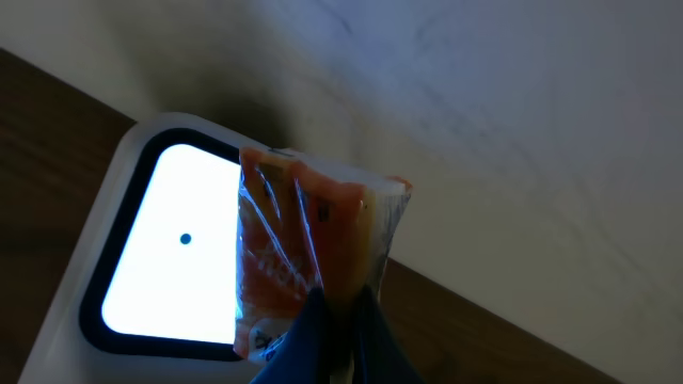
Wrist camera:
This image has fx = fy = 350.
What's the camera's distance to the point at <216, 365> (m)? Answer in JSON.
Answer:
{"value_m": 0.138}
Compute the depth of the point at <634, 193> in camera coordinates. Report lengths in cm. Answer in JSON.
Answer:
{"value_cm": 20.1}
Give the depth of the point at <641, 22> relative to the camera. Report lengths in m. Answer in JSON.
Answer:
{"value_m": 0.127}
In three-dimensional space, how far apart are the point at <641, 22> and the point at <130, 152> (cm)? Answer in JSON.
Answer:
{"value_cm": 19.3}
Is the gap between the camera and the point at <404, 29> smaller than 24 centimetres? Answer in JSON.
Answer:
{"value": true}
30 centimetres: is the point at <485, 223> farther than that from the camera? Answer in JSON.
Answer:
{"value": false}
